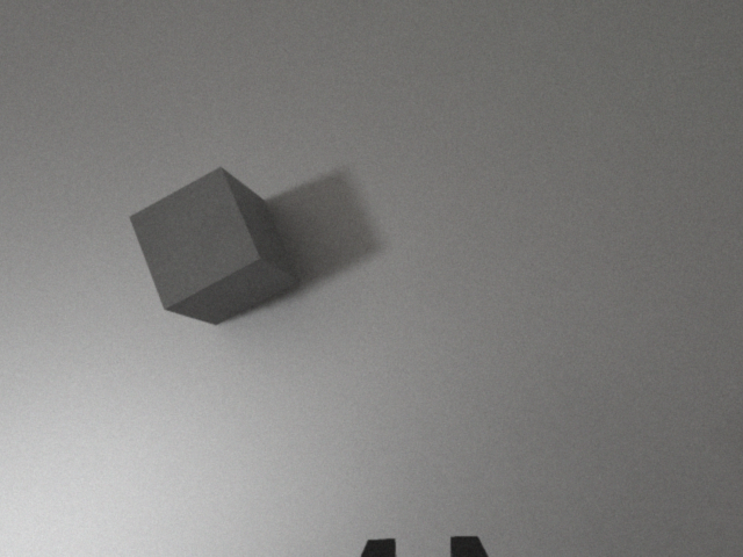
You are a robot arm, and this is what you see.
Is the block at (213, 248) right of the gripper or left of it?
left
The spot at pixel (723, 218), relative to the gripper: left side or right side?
right
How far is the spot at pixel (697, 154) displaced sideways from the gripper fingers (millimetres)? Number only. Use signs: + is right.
71
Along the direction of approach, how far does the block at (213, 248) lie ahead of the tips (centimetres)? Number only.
8
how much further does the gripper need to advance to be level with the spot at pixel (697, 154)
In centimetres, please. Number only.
9
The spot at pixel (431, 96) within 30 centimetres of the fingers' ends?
yep
